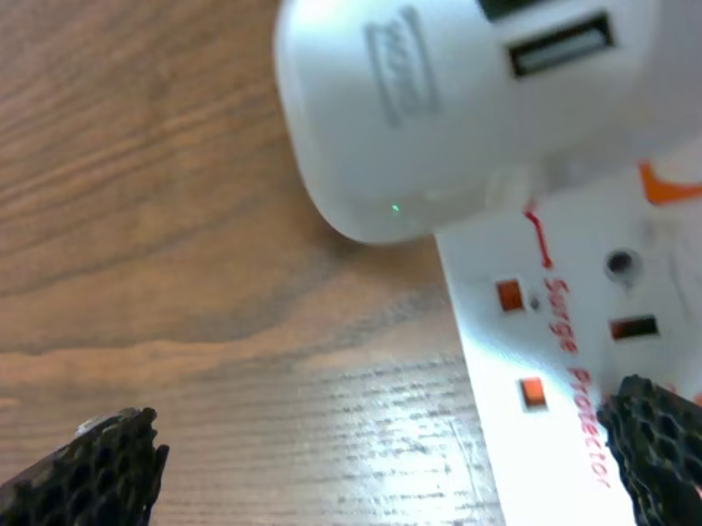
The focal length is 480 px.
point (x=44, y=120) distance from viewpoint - 178 mm
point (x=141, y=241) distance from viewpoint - 170 mm
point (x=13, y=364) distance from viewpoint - 204 mm
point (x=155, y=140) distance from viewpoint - 162 mm
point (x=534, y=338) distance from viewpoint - 102 mm
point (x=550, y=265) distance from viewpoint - 99 mm
